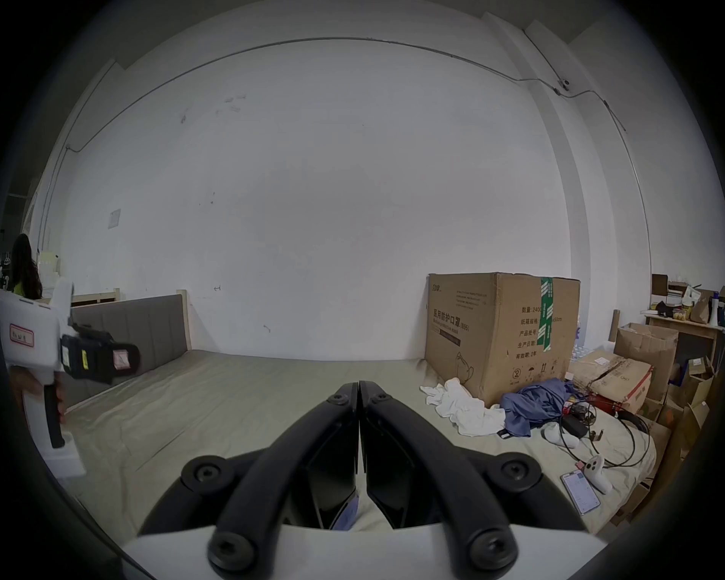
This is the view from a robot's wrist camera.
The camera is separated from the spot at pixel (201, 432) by 42.7 cm.
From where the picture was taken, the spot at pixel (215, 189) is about 107.8 cm away.
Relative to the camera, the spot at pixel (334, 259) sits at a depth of 115.3 cm.
